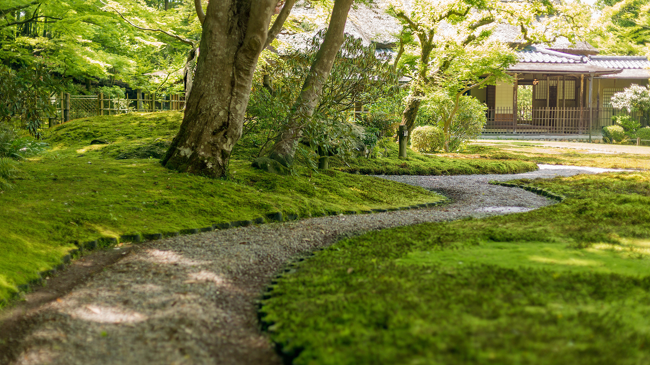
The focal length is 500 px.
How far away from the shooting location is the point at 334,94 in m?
9.29

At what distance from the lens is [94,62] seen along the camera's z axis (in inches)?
650

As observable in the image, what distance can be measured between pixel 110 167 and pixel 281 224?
3.17m

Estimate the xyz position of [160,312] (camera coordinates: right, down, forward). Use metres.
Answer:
(-1.02, 0.80, 3.10)

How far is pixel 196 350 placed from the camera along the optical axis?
263 centimetres

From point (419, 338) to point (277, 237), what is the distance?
2.75m

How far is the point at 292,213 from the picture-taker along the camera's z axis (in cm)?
627

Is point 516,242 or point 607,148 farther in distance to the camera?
point 607,148

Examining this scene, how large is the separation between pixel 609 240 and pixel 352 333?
3030 millimetres

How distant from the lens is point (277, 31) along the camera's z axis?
8.02 m

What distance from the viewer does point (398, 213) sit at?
6766 mm

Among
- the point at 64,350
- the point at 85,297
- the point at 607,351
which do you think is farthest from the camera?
the point at 85,297

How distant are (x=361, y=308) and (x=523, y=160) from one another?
487 inches

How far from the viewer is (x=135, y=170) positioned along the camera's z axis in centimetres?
724

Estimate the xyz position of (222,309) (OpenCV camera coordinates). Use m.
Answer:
(-0.66, 0.82, 3.22)

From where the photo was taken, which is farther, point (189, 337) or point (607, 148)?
point (607, 148)

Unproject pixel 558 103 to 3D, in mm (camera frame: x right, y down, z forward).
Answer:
(11890, -4038, 25499)

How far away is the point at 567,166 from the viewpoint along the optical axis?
12853mm

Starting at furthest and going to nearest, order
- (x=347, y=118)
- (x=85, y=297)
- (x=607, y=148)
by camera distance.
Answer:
(x=607, y=148), (x=347, y=118), (x=85, y=297)

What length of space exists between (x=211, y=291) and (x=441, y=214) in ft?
12.7

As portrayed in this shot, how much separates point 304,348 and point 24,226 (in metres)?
3.34

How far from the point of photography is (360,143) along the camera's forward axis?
11514mm

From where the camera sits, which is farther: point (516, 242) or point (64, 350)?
point (516, 242)
